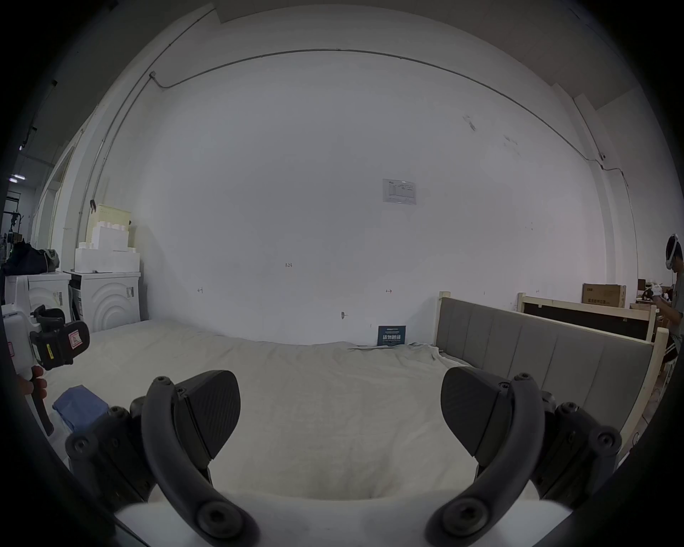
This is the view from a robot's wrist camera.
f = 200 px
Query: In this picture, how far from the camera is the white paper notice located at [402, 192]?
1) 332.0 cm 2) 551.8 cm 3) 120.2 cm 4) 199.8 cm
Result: 3
